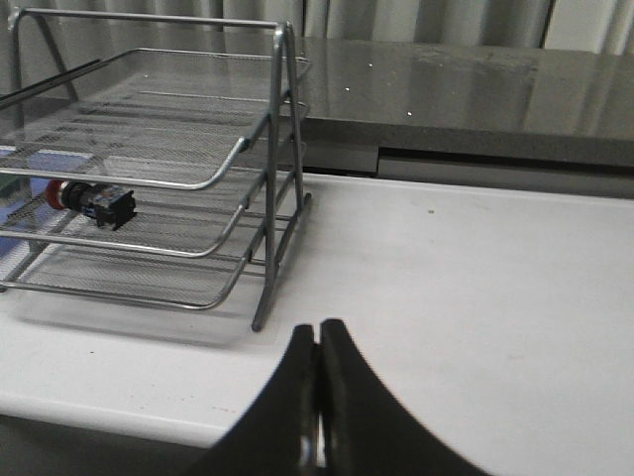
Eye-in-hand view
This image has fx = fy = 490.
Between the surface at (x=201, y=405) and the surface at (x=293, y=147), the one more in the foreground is the surface at (x=201, y=405).
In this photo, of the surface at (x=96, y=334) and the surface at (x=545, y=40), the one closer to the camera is the surface at (x=96, y=334).
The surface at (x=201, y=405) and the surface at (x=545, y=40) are 114 centimetres apart.
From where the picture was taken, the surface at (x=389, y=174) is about 77 centimetres away.
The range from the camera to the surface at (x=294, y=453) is 6 centimetres.
